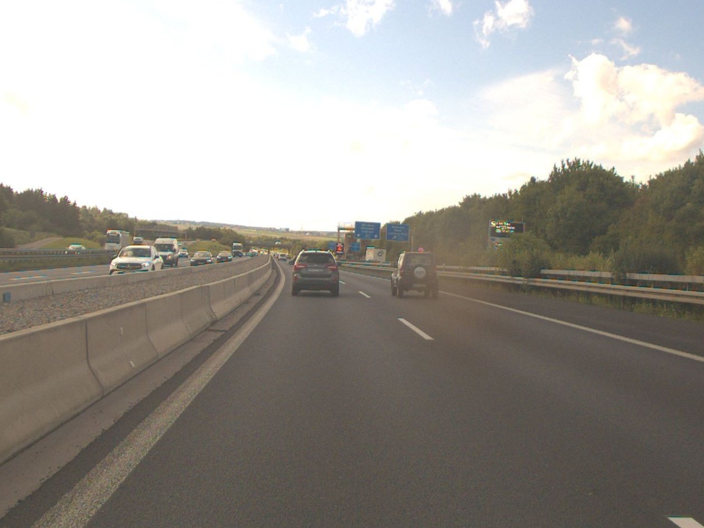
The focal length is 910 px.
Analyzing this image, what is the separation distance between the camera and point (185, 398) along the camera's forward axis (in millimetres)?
9820

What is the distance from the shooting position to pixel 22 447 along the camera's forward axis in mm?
7092

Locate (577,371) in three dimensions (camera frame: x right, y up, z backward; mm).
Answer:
(3069, -1388, -12361)

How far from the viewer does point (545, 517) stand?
5.47m

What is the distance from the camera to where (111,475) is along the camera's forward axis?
6393mm

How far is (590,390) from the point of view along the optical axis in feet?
35.0

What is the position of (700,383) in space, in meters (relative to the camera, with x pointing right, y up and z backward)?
(4.25, -1.39, -11.11)

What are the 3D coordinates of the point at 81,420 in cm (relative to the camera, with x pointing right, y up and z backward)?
(-257, -142, -862)

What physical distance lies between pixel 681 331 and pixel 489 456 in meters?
13.5

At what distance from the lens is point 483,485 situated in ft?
20.6

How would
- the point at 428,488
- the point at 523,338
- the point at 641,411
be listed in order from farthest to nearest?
the point at 523,338 > the point at 641,411 > the point at 428,488

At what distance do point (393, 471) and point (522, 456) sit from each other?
1205 mm

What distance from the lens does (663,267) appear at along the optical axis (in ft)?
99.7

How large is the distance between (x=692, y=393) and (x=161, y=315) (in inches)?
315

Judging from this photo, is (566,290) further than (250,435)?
Yes

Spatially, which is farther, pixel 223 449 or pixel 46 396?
pixel 46 396

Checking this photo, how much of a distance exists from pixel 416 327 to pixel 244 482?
45.9ft

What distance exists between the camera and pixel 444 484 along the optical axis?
6.13m

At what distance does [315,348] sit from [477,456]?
27.3ft

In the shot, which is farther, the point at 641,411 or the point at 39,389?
the point at 641,411

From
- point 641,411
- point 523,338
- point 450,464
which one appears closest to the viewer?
point 450,464

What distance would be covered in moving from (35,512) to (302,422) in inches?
133

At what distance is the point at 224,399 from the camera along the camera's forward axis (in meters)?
9.76
